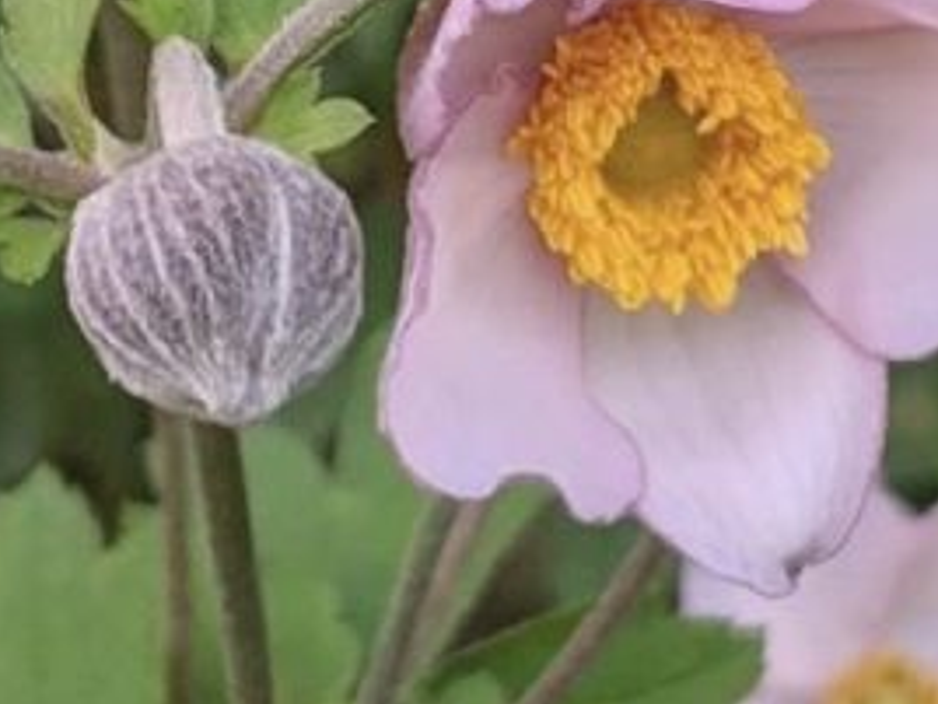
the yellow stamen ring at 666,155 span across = 2.2 cm
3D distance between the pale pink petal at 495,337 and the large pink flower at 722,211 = 1.9 cm
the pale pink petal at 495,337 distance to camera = 29.4 cm
